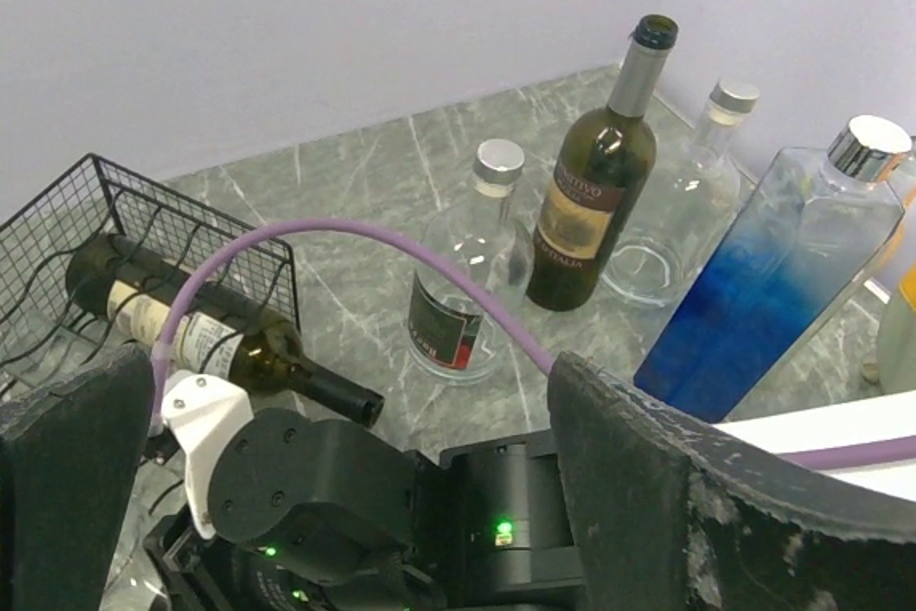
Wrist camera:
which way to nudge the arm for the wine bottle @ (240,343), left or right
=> That's left.
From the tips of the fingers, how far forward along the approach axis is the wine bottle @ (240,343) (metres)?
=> 0.222 m.
